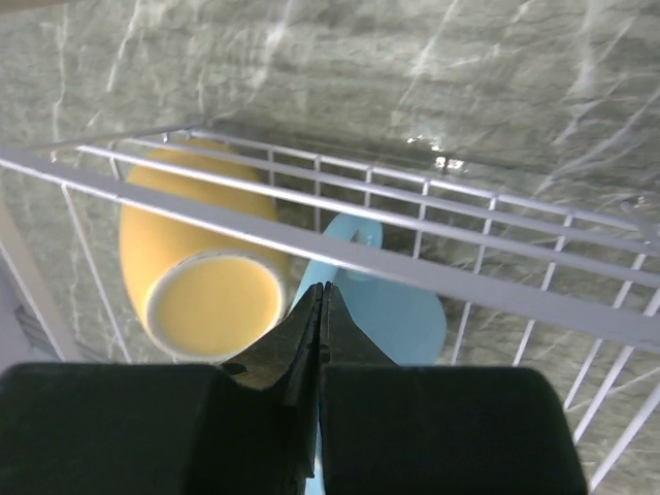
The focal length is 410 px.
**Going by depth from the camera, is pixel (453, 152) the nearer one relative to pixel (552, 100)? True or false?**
False.

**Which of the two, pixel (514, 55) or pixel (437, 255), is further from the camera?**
Pixel (437, 255), it's more distant.

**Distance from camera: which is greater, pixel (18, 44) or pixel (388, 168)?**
Probably pixel (18, 44).

